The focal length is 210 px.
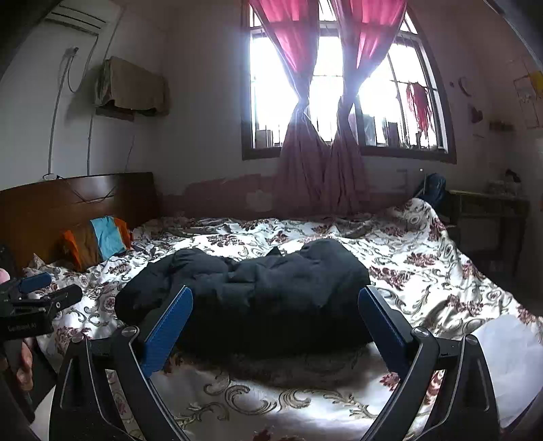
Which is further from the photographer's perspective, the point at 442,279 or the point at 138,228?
the point at 138,228

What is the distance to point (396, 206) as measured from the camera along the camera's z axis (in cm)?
132.5

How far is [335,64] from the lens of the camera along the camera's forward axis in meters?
1.266

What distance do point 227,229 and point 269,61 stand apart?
4.725ft

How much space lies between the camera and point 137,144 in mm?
1520

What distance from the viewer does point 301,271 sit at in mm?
371

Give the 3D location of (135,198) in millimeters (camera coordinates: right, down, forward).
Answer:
(-1097, -186, 1416)

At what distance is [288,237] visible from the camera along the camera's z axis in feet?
3.443

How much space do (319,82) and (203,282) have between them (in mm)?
1621

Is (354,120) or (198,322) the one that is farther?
(354,120)

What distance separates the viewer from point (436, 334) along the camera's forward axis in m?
0.294

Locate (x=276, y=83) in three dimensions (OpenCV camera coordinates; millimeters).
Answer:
(33, -1122, 1444)

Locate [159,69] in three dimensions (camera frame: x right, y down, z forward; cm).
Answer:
(-117.3, -160.1, 151.7)

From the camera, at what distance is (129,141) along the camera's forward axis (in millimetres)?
1427

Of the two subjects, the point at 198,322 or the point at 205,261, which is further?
the point at 205,261

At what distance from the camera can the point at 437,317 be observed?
33.1 centimetres

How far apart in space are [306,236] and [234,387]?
0.875 m

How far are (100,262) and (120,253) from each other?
0.146m

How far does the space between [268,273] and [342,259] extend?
0.150 m

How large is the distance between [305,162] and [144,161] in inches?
56.43

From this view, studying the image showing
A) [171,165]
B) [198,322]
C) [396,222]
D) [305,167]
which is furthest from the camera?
[171,165]

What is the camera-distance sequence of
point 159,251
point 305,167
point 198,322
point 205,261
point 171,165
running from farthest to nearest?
point 171,165, point 305,167, point 159,251, point 205,261, point 198,322

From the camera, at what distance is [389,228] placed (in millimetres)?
1091
